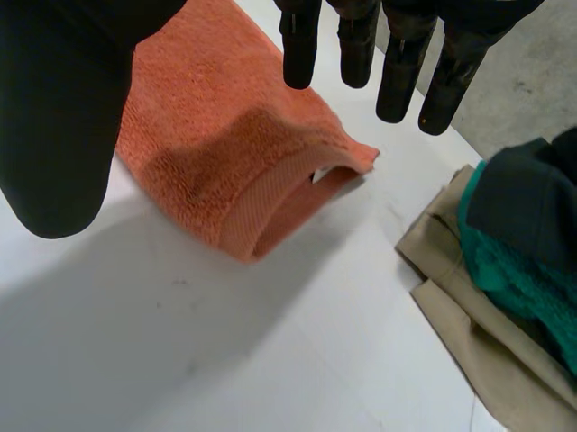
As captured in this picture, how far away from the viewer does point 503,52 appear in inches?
20.71

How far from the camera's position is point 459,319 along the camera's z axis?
22.8 cm

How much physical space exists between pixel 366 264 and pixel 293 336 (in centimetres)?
8.4

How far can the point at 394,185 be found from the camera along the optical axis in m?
0.32

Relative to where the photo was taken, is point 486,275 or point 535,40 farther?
point 535,40

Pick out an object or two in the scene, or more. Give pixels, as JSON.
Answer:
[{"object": "hem", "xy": [271, 211]}]

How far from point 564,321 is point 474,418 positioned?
0.248 feet

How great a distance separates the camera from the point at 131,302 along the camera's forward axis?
0.14 metres

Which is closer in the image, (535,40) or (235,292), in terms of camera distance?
(235,292)

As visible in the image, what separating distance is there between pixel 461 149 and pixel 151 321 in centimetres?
53.4

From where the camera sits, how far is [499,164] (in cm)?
20.0

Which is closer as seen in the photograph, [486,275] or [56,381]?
[56,381]

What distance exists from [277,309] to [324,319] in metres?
0.03

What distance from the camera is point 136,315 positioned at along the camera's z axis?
0.13 meters

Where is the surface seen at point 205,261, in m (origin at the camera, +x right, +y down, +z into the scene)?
(-0.037, 0.022, 0.165)

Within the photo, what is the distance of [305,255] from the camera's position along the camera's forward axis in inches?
8.06

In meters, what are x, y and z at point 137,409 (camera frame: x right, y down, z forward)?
(-0.049, 0.066, 0.117)

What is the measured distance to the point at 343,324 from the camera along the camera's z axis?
0.625 feet
